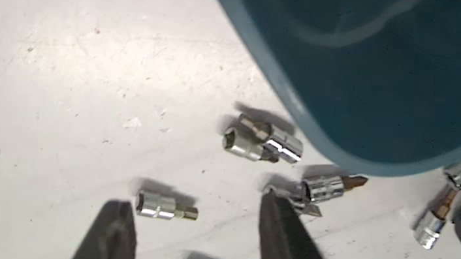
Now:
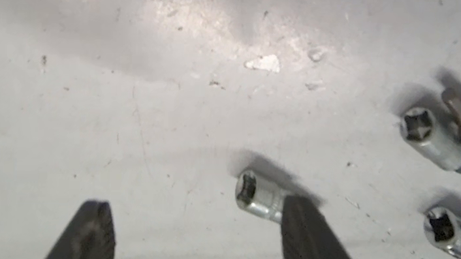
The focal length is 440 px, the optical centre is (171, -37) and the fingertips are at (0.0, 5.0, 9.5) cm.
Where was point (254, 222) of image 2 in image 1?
[157, 223]
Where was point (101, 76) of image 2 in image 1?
[35, 153]
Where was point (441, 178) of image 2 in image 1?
[262, 166]
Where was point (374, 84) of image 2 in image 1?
[201, 120]
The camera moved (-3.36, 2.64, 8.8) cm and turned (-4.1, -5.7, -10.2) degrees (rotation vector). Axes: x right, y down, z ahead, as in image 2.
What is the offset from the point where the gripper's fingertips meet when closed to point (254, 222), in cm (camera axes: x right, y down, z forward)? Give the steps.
Same point in image 1: (157, 223)
Lens distortion: small
Without the rotation = (157, 223) rotated by (4.1, 5.7, 10.2) degrees = (159, 179)
Parallax in x = 159 - 254 = -95 px
Pixels from centre = 159 - 171 = -12 px
Depth = (focal length * move right - pixels from centre * move ahead) / parallax = (440 * (-3.36) - (-12) * 8.8) / (-95) = (-1478.4 - (-105.6)) / (-95) = -1372.8 / (-95) = 14.5 cm
Right of the camera ≈ 2.7 cm
Down from the camera ≈ 8.1 cm
From the fingertips = (right, down, depth) - fingertips = (2.7, 8.1, 14.5) - (0.0, 5.0, 9.5) = (2.7, 3.1, 5.0) cm
Between the fingers? no
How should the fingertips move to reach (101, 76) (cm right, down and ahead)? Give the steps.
Same point in image 1: (35, 153)
Lens distortion: small, but non-square pixels can throw off triangulation
Estimated depth ≈ 11.9 cm
Right of the camera ≈ -1.9 cm
Down from the camera ≈ 2.9 cm
From the fingertips = (right, down, depth) - fingertips = (-1.9, 2.9, 11.9) - (0.0, 5.0, 9.5) = (-1.9, -2.1, 2.4) cm
Between the fingers? no
